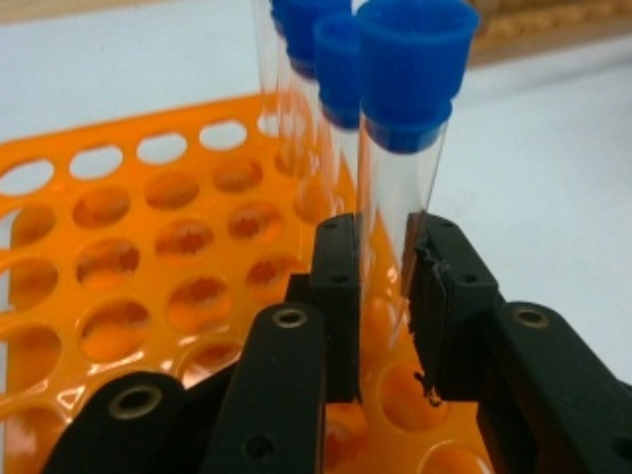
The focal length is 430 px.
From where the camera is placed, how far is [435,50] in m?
0.049

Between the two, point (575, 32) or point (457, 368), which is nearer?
point (457, 368)

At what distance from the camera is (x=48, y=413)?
10.7 centimetres

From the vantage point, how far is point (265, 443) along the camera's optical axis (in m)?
0.049

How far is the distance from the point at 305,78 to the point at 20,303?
10.4 centimetres

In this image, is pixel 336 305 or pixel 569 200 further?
pixel 569 200

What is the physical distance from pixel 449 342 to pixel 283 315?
1.12 inches

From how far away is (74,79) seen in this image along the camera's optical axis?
26.2cm

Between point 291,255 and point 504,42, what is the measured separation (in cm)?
23.1

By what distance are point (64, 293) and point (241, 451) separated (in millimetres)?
101

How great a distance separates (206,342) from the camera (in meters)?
0.118

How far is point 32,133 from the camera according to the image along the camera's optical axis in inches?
9.25

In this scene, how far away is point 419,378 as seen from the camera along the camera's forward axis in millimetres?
95

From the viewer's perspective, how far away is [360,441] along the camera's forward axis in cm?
10.4

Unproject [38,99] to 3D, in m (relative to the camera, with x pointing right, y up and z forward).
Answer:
(-0.156, 0.077, 0.251)

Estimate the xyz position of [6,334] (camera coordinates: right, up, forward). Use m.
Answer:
(-0.082, -0.026, 0.118)

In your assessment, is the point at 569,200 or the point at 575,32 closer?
the point at 569,200
